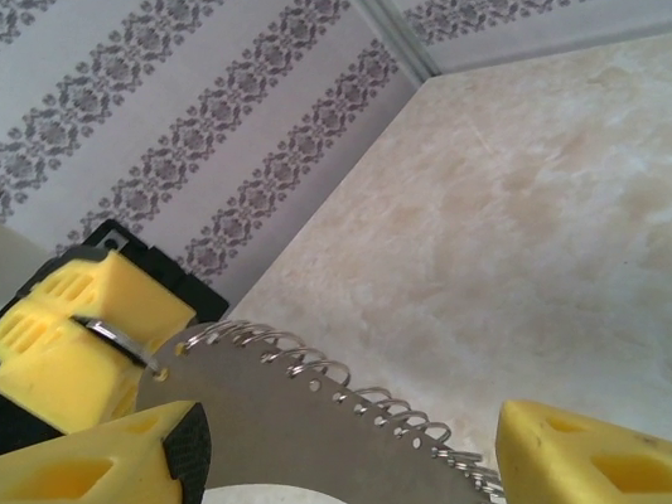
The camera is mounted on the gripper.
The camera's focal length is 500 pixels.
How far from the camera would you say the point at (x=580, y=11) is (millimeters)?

565 mm

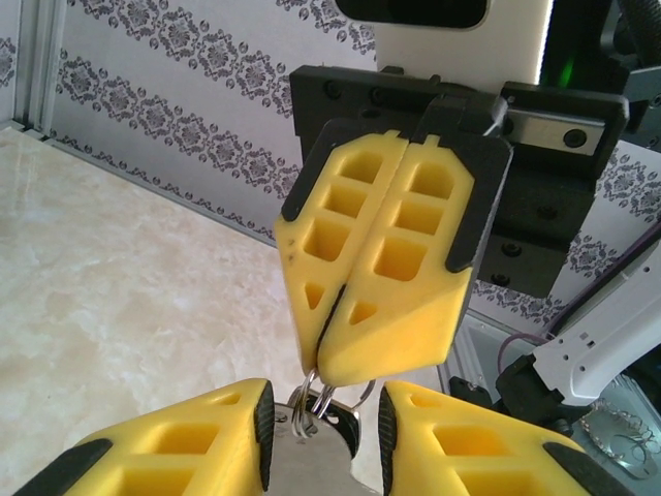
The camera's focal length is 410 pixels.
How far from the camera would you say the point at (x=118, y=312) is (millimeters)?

429 mm

